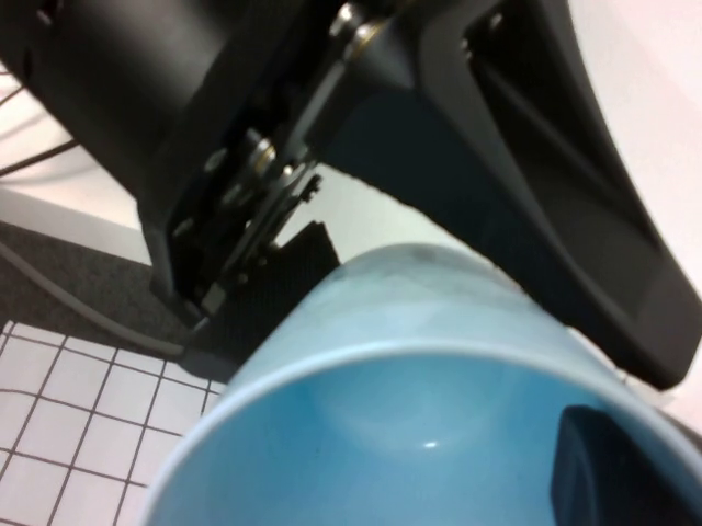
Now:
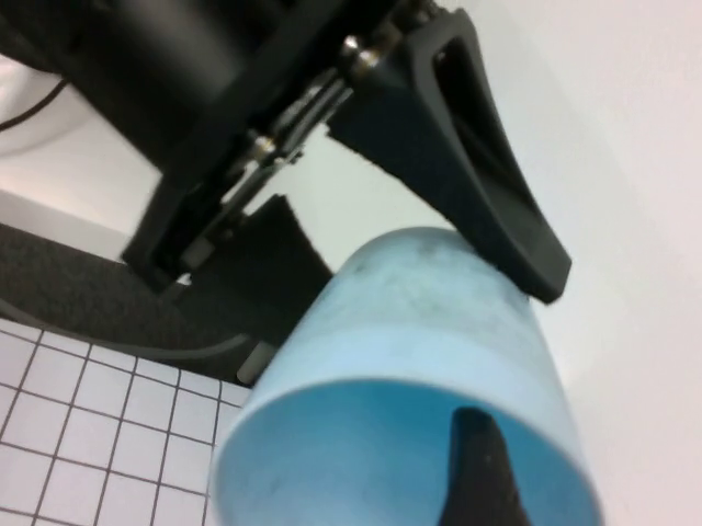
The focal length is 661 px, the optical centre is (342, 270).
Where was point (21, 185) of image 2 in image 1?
[90, 204]
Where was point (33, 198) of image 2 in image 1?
[103, 217]
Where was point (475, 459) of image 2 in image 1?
on the gripper
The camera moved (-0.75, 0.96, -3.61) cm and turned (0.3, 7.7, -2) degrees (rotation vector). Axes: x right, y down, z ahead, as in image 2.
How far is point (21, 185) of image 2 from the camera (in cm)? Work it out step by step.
Match in image 1: (90, 204)
Lens distortion: small
Corrected for the turn = (90, 204) rotated by (-0.3, -7.7, 2) degrees = (-15, 192)
Shift in x = -15 - 21 = -36 px
Pixels from centre = -15 - 342 = -357 px
Depth = (focal length * move right - pixels from centre * move ahead) / shift = (661 * (-0.75) - (-357) * (-3.61)) / (-36) = (-495.75 - 1288.77) / (-36) = -1784.52 / (-36) = 49.6 cm
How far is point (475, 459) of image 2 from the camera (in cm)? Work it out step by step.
Match in image 1: it moves with the camera, so can't triangulate
Estimated depth: about 9.3 cm
